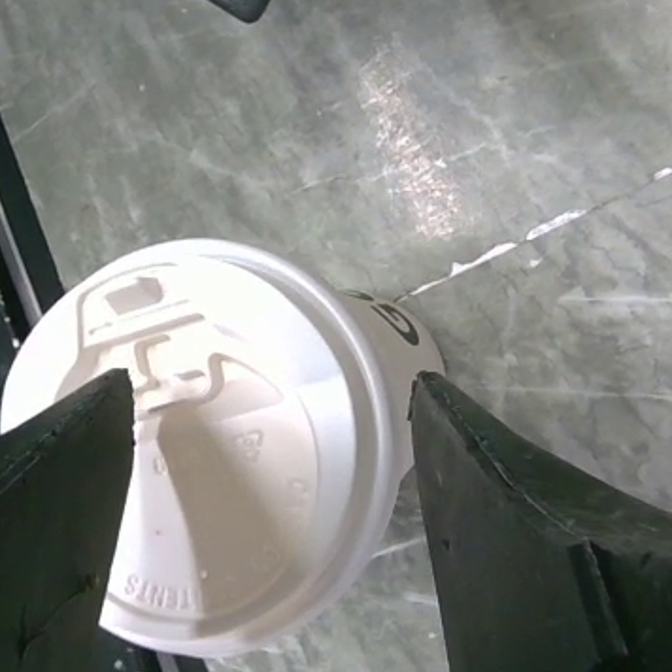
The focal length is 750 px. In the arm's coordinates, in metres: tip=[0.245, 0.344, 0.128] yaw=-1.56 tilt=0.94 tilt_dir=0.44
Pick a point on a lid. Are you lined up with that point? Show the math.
Lid: at (218, 499)
Spot straight below the gripper: (270, 387)
Offset right in the image ≈ -0.007 m
Offset up in the image ≈ -0.022 m
Image right, in the arm's axes = (cos(yaw), sin(yaw)) = (cos(-1.56), sin(-1.56)) = (0.011, -1.000)
Image up, in the arm's axes = (-sin(yaw), cos(yaw)) = (1.000, 0.011)
Move = offset right × image right + offset up × image up = -0.007 × (0.011, -1.000) + (-0.022) × (1.000, 0.011) = (-0.022, 0.007) m
Target = tip + move = (0.245, 0.344) + (-0.022, 0.007) = (0.223, 0.351) m
Length of the move = √((-0.022)² + 0.007²) = 0.023 m
Lined up (within 0.02 m)? 0.023 ≥ 0.02, so no
